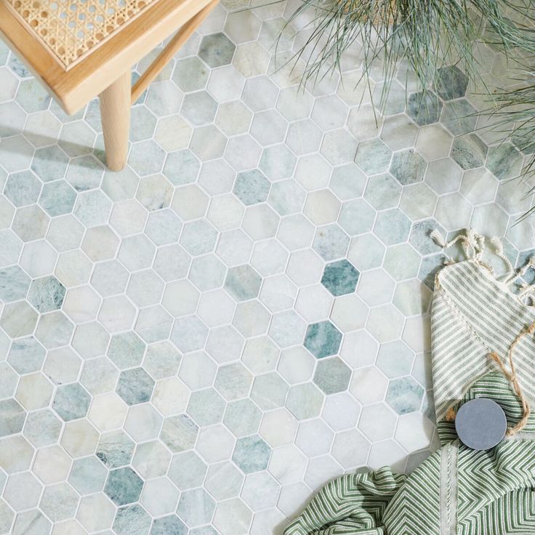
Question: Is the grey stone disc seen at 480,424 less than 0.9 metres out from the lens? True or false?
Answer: False

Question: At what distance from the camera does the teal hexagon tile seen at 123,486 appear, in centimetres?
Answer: From the lens, the teal hexagon tile seen at 123,486 is about 144.2 centimetres away.

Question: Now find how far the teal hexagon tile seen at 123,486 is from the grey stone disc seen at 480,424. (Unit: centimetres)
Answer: The grey stone disc seen at 480,424 and the teal hexagon tile seen at 123,486 sit about 53.0 centimetres from each other.

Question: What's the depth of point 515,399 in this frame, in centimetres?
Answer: Point 515,399 is at a depth of 144.7 centimetres.

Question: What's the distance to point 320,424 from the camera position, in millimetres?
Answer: Along the camera's viewing axis, point 320,424 is 1472 millimetres out.

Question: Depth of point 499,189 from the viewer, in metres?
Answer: Point 499,189 lies at roughly 1.532 metres from the camera.

